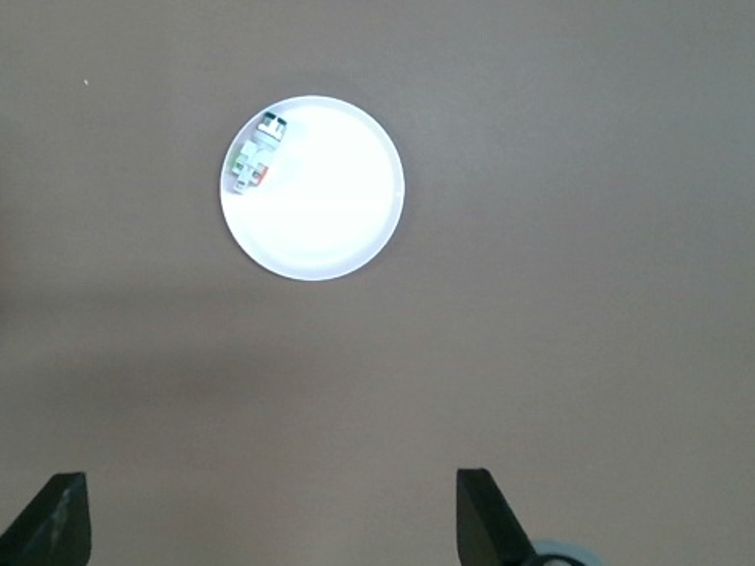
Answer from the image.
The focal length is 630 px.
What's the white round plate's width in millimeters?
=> 184 mm.
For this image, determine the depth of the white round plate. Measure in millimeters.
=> 642 mm.
